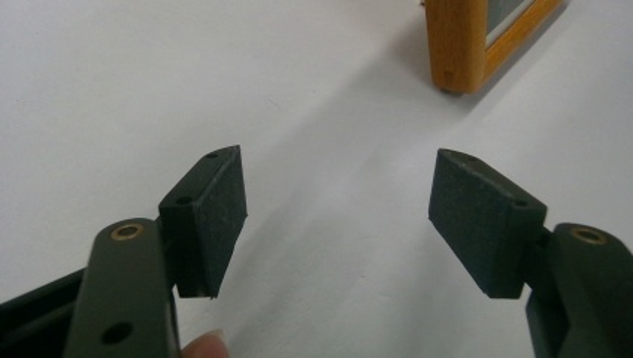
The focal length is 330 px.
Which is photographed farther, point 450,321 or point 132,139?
point 132,139

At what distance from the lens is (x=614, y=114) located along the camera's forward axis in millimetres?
155

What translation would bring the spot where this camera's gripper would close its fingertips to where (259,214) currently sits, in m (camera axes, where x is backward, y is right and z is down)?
(-0.023, -0.028, 0.019)

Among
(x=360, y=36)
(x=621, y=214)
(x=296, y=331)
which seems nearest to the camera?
(x=296, y=331)

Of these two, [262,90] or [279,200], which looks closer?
[279,200]

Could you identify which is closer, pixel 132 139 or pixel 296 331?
pixel 296 331

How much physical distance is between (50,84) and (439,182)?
0.187m

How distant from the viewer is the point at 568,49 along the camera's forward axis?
174mm

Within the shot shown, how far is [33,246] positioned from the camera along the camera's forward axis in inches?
4.83

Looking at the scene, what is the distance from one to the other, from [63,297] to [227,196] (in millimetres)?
42

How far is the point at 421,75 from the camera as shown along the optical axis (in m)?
0.167

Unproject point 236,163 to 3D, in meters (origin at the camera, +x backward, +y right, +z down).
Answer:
(-0.099, -0.025, -0.005)

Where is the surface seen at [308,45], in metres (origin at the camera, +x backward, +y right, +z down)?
(-0.176, -0.005, -0.073)

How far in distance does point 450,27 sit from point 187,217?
0.124 meters

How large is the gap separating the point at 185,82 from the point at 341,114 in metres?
0.079

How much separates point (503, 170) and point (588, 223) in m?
0.037

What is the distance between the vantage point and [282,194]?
135 mm

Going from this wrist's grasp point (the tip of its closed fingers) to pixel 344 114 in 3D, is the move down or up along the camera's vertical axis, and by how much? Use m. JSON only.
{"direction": "up", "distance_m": 0.026}

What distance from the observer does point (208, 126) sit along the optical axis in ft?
0.492

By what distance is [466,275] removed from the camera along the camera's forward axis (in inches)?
4.73

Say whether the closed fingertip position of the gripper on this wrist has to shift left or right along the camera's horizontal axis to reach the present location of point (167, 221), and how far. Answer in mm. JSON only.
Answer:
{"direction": "left", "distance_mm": 38}

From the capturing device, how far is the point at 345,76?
16.6 cm

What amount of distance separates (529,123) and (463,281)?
0.285 feet

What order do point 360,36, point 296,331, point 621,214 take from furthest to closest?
point 360,36, point 621,214, point 296,331

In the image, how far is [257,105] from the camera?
0.156 metres

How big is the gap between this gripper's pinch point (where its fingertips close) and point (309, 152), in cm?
3.8

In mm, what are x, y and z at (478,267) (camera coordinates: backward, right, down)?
(-83, 42, 23)
